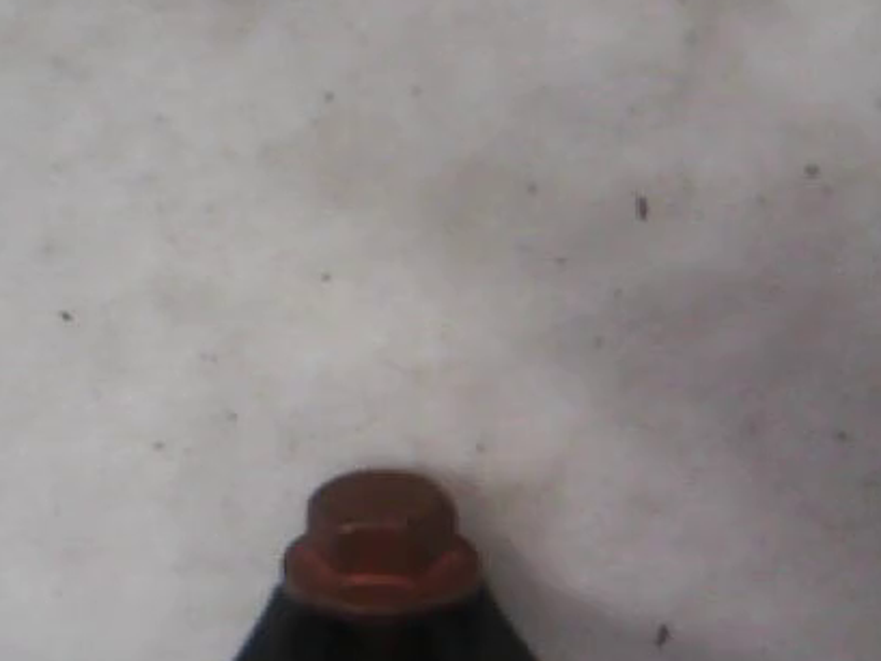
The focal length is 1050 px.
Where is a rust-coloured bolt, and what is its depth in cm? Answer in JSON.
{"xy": [380, 552], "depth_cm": 10.2}
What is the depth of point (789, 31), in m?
0.093
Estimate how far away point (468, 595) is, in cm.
10.5
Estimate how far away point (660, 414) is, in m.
0.103
